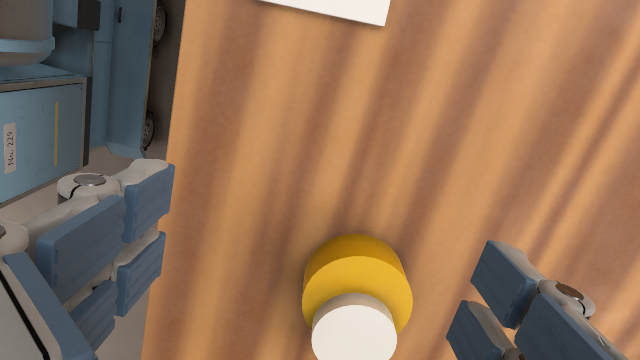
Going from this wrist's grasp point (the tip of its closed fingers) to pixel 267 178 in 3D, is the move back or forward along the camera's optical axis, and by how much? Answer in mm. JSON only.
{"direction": "forward", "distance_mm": 127}

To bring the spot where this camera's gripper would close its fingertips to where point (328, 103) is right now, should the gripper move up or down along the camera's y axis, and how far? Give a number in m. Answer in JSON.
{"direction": "up", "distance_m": 0.083}

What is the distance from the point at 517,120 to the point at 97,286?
0.26m

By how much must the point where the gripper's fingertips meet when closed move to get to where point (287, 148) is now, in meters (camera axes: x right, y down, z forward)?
(-0.024, -0.053, 0.120)

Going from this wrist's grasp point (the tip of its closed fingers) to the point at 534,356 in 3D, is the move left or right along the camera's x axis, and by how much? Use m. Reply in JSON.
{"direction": "right", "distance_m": 0.061}

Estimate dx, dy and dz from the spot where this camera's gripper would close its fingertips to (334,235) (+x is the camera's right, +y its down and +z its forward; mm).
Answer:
(11, 13, 141)

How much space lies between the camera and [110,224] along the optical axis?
3.79 inches

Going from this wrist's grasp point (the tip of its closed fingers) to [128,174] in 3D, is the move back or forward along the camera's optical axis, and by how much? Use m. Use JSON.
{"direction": "back", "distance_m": 0.031}

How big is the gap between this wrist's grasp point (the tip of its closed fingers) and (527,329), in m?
0.07

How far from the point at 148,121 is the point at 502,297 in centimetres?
109.2

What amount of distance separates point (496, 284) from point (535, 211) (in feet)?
0.59

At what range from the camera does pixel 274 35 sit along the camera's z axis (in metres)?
0.24

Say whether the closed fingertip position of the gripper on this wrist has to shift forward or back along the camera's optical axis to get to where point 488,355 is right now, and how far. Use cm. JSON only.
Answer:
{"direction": "back", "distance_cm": 2.0}

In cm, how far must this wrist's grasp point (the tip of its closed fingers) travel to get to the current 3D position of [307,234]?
14.2

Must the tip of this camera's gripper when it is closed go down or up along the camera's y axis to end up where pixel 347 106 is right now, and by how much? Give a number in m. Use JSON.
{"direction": "up", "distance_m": 0.081}

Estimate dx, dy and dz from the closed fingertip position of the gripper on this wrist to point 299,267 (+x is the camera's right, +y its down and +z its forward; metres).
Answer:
(-0.017, 0.040, 0.150)

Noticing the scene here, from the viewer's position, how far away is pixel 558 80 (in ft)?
0.82

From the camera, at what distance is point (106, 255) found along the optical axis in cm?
9.8

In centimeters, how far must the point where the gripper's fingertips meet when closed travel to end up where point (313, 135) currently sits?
13.2

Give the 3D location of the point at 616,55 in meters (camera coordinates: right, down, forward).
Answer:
(0.197, -0.083, 0.245)
